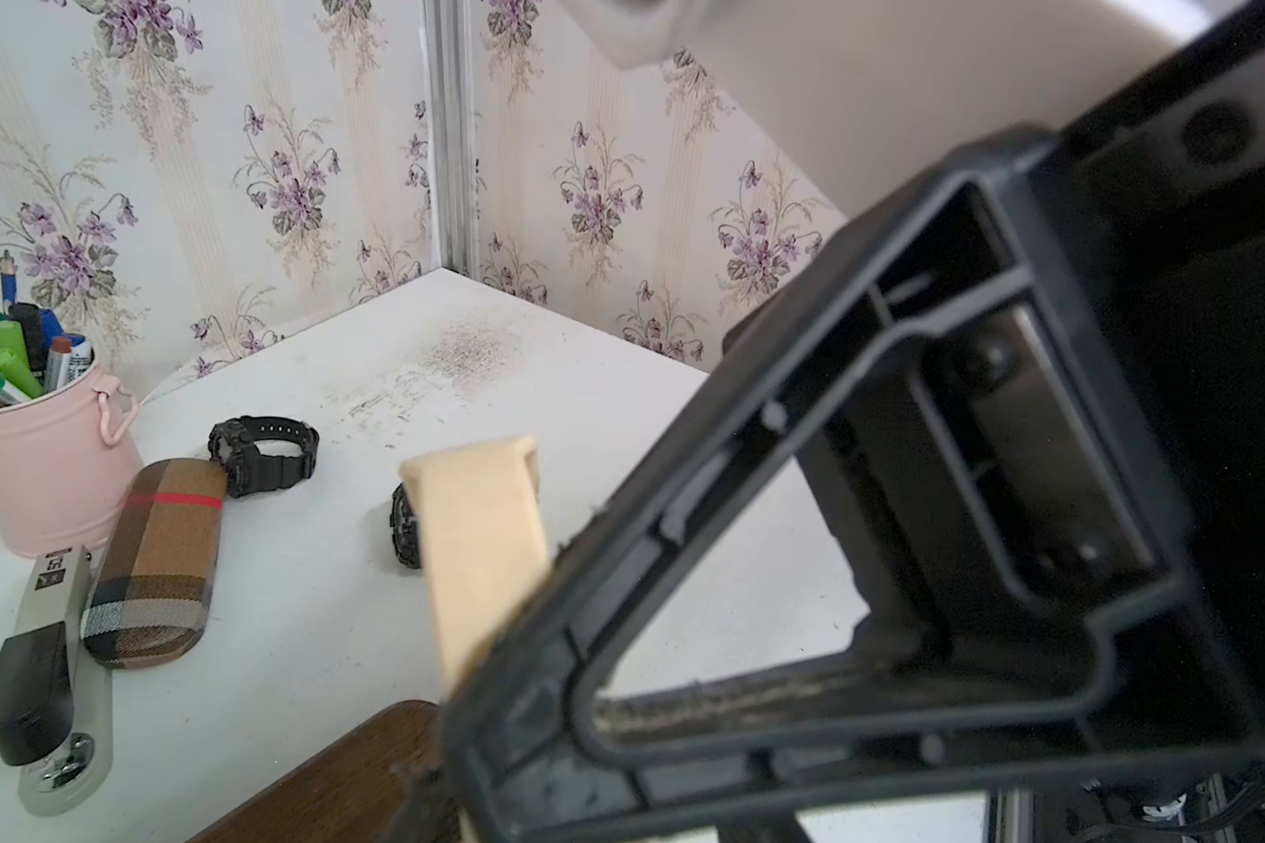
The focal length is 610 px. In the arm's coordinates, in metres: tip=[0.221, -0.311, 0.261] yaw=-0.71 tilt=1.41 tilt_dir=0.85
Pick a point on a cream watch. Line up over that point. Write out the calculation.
Cream watch: at (480, 561)
Going straight down, the gripper lands at: (597, 782)
Gap right in the picture ≈ -0.017 m
Gap up in the picture ≈ 0.001 m
Picture right, in the arm's axes = (cos(yaw), sin(yaw)) = (cos(-0.71), sin(-0.71)) = (0.758, -0.652)
Picture up, in the arm's axes = (-sin(yaw), cos(yaw)) = (0.652, 0.758)
Move = gap right × picture right + gap up × picture up = -0.017 × (0.758, -0.652) + 0.001 × (0.652, 0.758) = (-0.012, 0.012) m
Goal = tip + move = (0.221, -0.311) + (-0.012, 0.012) = (0.209, -0.299) m
Length of the move = √((-0.012)² + 0.012²) = 0.017 m
Lined up to begin with (within 0.02 m)? 0.017 < 0.02, so yes
